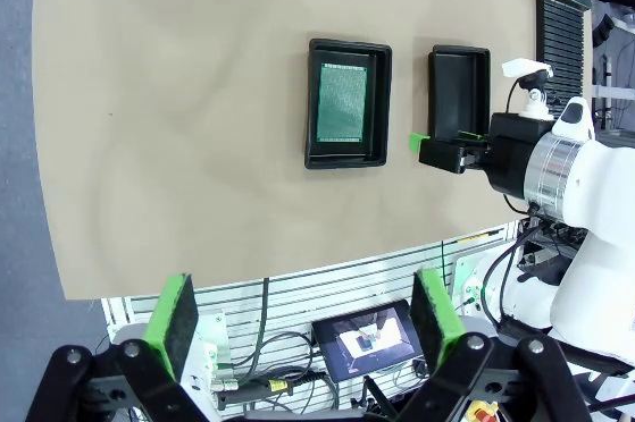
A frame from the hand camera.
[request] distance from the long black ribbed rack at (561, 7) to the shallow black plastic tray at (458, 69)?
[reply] 357 mm.
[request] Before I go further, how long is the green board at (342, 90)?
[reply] 119 mm.
